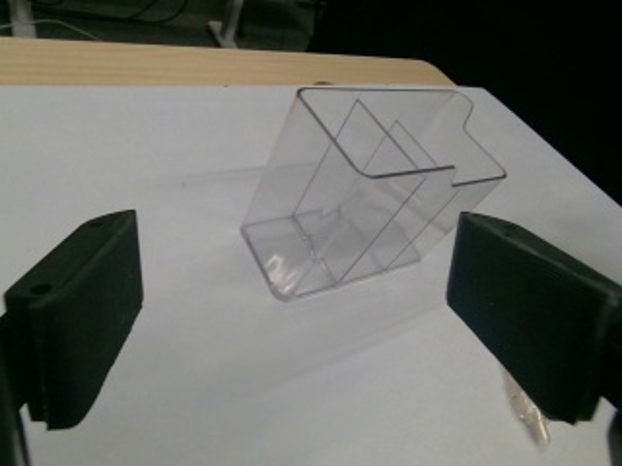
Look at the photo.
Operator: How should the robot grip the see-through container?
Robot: Gently, by its sides
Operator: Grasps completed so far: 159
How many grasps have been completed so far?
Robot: So far, 159 grasps have been completed.
Operator: Width across the box located at (362, 195), please.
Robot: Approx. 5.7 in
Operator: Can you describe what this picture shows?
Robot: A clear open container with dividers sits on a white surface between two dark gripper fingers, with a small shiny item near the right finger.
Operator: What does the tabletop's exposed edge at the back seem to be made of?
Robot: Light-coloured wood
